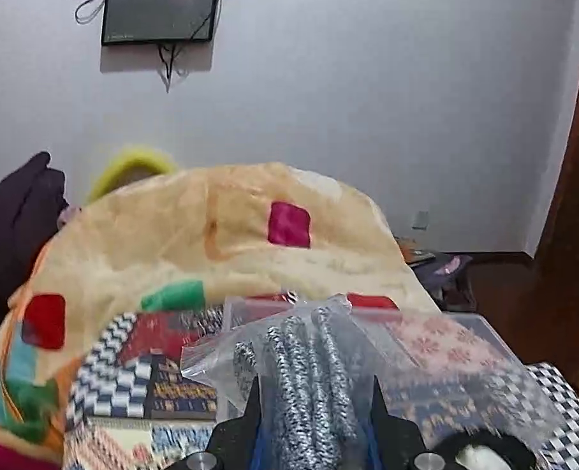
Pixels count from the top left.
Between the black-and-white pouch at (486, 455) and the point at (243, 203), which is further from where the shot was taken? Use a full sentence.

From the camera's viewpoint, the farther of the point at (243, 203) and the black-and-white pouch at (486, 455) is the point at (243, 203).

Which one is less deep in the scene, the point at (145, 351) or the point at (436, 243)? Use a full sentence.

Of the point at (145, 351) and the point at (436, 243), the shallower in depth is the point at (145, 351).

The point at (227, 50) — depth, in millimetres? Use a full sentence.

From the viewpoint of this photo, the point at (227, 50) is 1329 millimetres away.

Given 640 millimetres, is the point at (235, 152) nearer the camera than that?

no

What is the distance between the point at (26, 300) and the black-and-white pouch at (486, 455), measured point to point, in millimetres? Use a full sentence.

The distance separating the point at (26, 300) and the black-and-white pouch at (486, 455) is roughly 645 millimetres.

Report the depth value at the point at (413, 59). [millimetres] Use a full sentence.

The distance between the lens and the point at (413, 59) is 1504 millimetres.

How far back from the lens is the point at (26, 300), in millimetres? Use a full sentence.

Relative to the camera, the point at (26, 300) sits at a depth of 526 millimetres.

